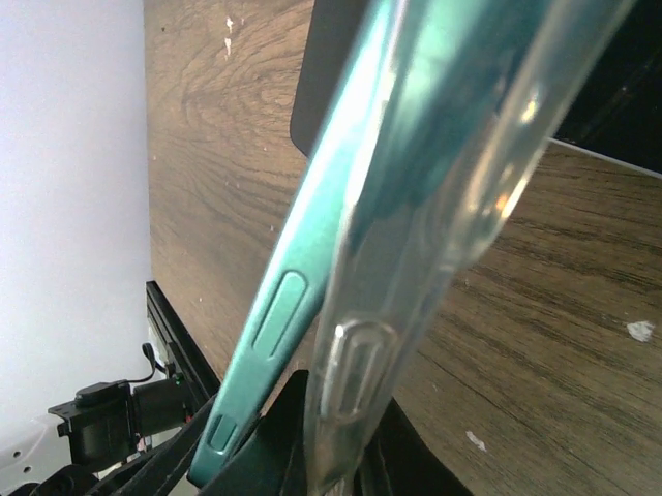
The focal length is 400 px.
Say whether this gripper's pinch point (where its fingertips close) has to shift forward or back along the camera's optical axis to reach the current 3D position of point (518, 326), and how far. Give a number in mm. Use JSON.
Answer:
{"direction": "forward", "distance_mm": 44}

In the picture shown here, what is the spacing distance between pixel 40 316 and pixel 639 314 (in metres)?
0.812

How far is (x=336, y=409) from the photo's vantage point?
6.5 cm

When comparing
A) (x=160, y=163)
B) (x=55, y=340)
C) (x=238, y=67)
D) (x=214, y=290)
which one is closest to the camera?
(x=238, y=67)

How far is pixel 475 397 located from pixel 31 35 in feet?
2.391

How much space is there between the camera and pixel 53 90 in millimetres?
600

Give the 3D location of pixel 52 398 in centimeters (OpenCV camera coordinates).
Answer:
(-50.1, 27.2, 72.2)

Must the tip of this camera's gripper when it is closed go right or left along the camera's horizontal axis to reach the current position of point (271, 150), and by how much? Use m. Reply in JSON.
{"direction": "left", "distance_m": 0.042}

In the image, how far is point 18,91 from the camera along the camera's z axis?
1.897 ft

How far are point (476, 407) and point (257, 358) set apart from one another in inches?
4.96

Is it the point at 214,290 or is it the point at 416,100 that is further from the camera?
the point at 214,290

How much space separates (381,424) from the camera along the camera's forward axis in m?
0.067

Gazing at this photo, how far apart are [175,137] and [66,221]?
0.306 meters

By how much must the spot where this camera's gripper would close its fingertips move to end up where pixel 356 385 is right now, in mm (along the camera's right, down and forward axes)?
(3, -13, -32)

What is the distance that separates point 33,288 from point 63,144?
0.243 metres

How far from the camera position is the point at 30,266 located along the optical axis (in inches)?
25.44

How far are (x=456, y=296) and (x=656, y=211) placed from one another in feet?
0.236

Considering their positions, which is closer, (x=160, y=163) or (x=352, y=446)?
(x=352, y=446)

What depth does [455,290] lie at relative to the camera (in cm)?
16.1

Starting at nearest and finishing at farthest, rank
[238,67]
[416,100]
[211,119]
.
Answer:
[416,100] → [238,67] → [211,119]

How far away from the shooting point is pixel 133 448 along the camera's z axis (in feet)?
1.532

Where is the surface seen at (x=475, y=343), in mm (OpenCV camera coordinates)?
(56, 37, 155)

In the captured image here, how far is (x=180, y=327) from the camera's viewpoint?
0.568 meters

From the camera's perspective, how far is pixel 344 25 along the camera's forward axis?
0.623 ft

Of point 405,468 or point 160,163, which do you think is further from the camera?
point 160,163

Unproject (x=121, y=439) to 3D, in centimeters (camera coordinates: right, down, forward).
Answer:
(-23.5, 21.7, 45.2)

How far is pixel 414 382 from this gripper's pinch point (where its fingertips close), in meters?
0.101
